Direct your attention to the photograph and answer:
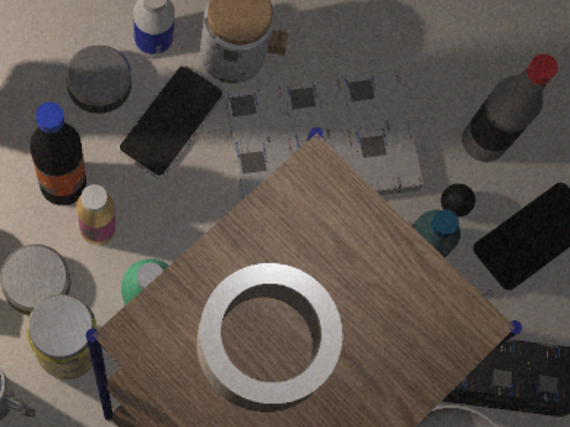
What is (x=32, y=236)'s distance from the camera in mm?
1425

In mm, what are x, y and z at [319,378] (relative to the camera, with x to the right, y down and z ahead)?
(25, 122, 856)

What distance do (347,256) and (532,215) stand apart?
0.627m

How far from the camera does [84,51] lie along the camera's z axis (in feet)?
4.821

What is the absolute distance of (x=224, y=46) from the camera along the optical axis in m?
1.416

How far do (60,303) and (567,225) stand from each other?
2.163ft

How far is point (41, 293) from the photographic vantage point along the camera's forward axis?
1.369 meters

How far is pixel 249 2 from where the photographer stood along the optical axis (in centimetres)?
141.6

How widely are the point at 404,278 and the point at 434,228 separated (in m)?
0.423

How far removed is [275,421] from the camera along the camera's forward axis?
89.1cm

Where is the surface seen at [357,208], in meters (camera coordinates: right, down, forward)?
(0.059, -0.004, 0.951)

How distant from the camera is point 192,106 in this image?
1494mm

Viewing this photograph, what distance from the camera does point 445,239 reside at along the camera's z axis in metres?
1.366

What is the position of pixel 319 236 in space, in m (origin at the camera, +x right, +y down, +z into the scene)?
(0.028, 0.018, 0.940)

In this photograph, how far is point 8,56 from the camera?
149.3 centimetres
